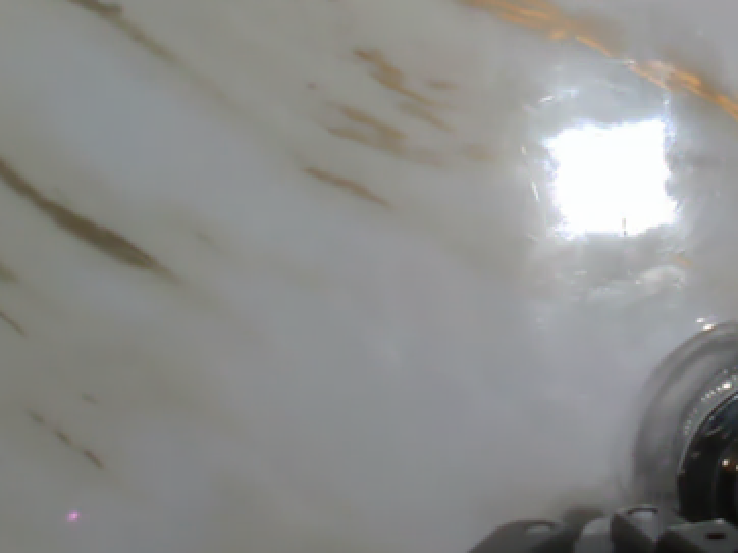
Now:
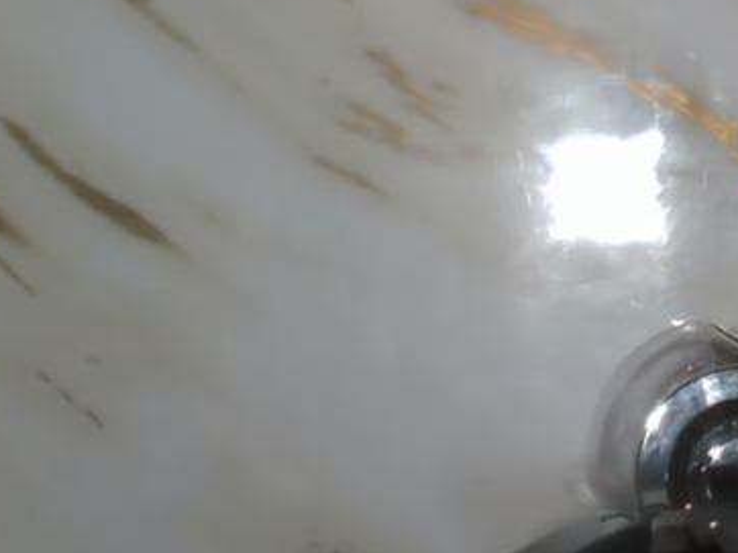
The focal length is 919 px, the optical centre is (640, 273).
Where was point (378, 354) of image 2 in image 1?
[387, 373]
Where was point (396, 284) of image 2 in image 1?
[402, 298]
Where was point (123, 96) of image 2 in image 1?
[101, 115]
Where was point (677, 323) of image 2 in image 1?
[708, 325]
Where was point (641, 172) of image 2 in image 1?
[654, 162]
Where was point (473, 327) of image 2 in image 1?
[487, 338]
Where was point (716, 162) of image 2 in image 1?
[735, 146]
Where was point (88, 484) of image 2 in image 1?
[91, 529]
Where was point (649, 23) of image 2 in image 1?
[654, 2]
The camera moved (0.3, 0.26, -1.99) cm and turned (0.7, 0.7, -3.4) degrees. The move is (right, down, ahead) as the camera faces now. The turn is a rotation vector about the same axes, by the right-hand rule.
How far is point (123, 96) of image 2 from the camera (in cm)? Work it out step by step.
Match in image 1: (101, 115)
Lens distortion: small
Corrected for the turn = (101, 115) rotated by (-0.7, -0.7, 3.4) degrees = (97, 93)
Shift in x = 97 - 123 = -26 px
Pixels from centre = 97 - 640 = -543 px
Depth = (focal length · move right - pixels from centre · move ahead) / shift = (919 · 0.3 - (-543) · (-1.99)) / (-26) = (275.7 - 1080.57) / (-26) = -804.87 / (-26) = 31.0 cm
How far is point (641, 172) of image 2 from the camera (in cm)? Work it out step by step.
Match in image 1: (654, 162)
Lens distortion: small
Corrected for the turn = (654, 162) rotated by (-0.7, -0.7, 3.4) degrees = (649, 174)
Shift in x = 649 - 641 = 8 px, too small to triangulate
Depth by eye ≈ 30.7 cm
